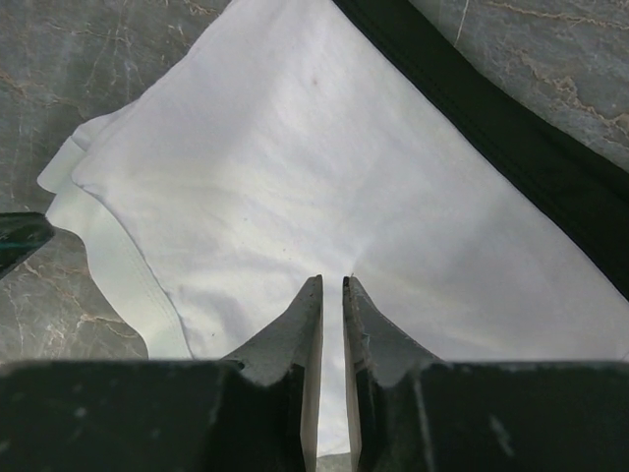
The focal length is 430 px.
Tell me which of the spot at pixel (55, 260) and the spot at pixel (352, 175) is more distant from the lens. spot at pixel (55, 260)
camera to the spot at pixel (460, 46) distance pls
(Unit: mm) 152
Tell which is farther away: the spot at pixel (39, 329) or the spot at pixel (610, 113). spot at pixel (39, 329)
